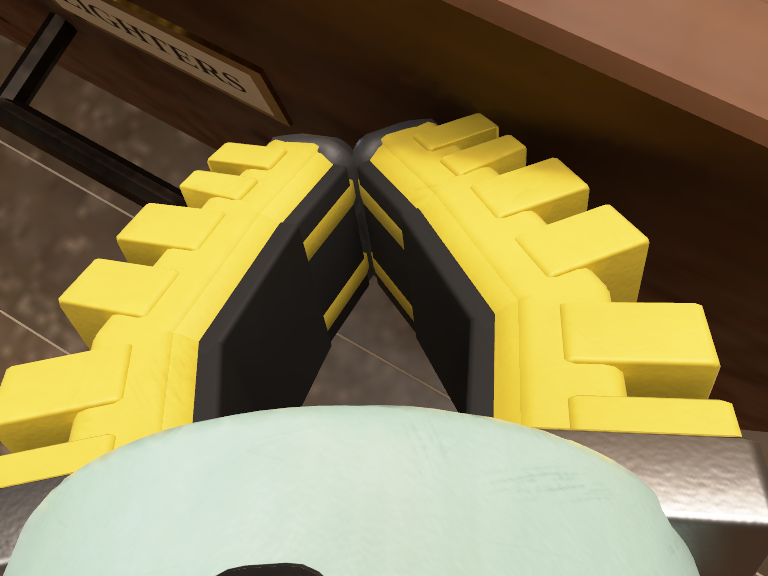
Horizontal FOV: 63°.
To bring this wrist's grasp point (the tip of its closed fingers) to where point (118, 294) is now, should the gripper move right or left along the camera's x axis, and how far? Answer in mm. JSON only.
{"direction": "left", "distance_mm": 32}

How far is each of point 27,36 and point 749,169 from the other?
29.5 centimetres

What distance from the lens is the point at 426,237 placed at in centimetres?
9.1

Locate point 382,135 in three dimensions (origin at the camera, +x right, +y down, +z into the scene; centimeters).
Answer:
(0.0, -2.6, 10.8)

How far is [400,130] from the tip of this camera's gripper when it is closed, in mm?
19

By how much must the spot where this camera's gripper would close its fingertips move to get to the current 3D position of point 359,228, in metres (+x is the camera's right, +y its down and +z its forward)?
(-0.001, 0.000, 0.000)

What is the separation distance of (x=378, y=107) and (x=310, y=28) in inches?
0.94

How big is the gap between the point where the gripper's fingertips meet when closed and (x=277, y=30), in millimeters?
44

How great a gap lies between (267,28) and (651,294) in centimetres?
10.6

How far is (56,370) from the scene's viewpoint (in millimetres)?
77

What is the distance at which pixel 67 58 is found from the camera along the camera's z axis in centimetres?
27.3

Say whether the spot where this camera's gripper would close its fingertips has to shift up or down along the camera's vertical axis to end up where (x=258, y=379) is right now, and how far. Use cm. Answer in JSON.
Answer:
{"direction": "down", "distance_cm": 2.4}

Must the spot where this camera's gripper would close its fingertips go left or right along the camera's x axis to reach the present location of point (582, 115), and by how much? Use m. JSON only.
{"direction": "right", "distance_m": 0.033}

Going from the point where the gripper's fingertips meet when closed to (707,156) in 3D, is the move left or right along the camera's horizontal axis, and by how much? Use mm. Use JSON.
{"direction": "right", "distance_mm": 48}

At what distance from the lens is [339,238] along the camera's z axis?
11.1cm

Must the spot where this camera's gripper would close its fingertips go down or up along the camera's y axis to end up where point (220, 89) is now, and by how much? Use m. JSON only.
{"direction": "up", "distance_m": 0.046}

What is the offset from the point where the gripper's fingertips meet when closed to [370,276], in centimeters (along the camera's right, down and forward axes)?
(0.1, 0.9, 1.0)

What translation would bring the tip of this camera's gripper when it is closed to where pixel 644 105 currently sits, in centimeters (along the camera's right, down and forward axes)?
(3.8, -1.3, -3.5)

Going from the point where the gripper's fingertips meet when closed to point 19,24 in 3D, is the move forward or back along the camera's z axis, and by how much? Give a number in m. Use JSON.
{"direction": "forward", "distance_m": 0.142}

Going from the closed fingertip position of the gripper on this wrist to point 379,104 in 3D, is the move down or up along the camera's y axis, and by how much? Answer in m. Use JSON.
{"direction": "up", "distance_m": 0.027}
